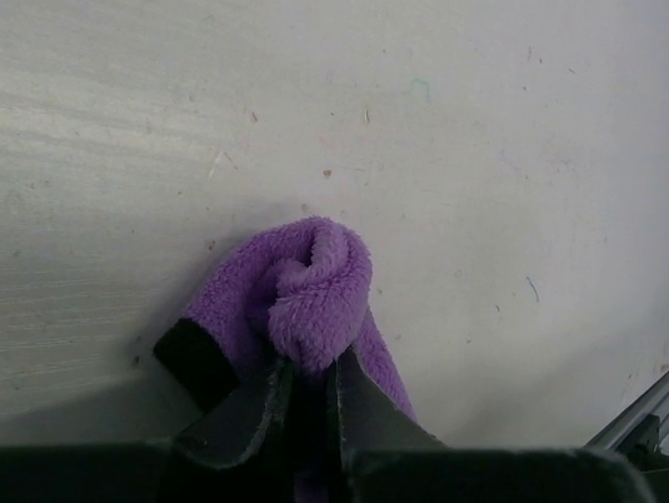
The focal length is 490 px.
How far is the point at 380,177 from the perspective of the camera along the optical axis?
0.186 metres

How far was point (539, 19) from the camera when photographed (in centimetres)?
27.3

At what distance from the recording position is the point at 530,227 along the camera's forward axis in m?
0.281

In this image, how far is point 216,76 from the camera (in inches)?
5.32

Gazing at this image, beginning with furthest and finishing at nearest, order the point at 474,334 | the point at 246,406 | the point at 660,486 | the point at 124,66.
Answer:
the point at 474,334 > the point at 660,486 > the point at 124,66 > the point at 246,406

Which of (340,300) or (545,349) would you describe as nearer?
(340,300)

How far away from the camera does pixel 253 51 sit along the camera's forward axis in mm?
143

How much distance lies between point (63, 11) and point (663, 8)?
546mm

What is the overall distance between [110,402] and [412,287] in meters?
0.123

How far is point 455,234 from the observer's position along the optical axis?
225 millimetres

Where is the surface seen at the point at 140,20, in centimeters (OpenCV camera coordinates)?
(-4.7, -5.6, 12.0)

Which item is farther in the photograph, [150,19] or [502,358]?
[502,358]

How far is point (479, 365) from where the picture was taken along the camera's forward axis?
0.817ft

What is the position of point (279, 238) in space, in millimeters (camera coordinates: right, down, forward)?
(-15, -4, 134)

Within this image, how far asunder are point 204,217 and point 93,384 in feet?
0.165

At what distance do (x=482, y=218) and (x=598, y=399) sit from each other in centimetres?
25.3

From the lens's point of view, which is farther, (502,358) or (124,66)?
(502,358)

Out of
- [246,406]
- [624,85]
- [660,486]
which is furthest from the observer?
[624,85]

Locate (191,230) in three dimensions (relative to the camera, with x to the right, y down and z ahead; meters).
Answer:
(-0.039, -0.006, 0.133)

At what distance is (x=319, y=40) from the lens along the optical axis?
0.526ft

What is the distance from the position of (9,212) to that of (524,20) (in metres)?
0.260

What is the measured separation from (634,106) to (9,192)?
46.6 cm

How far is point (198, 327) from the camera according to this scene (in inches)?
4.78
